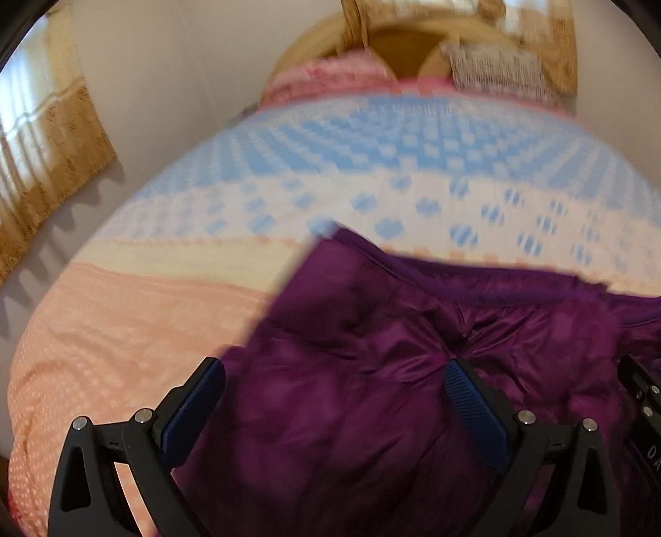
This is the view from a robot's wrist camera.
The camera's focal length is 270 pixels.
* **depth to the point at (460,343):** 5.1 inches
* **viewer distance to the point at (398,339):** 4.9 inches
* **range to the point at (397,82):** 44.4 inches
